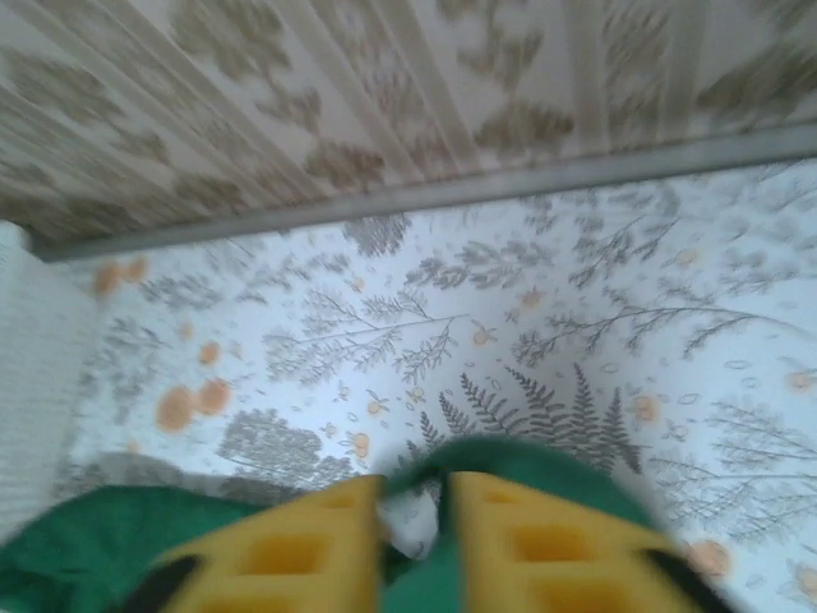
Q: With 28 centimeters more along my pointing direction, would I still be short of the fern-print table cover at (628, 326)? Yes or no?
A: no
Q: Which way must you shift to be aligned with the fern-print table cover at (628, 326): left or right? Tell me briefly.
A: I'd say right.
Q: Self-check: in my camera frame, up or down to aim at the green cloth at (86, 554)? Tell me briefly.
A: Should be down.
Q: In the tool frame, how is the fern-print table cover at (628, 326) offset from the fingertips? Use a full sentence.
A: Move 13.3 centimeters to the right, 6.8 centimeters down and 19.9 centimeters forward.
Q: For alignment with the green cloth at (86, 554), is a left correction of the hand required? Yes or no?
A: yes
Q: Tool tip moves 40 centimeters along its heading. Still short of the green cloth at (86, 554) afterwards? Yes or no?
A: no
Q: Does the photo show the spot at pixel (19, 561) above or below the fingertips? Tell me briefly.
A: The spot at pixel (19, 561) appears below the fingertips in the photo.
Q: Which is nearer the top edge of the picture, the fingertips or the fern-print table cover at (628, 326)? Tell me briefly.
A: The fern-print table cover at (628, 326) is closer to the top edge than the fingertips.
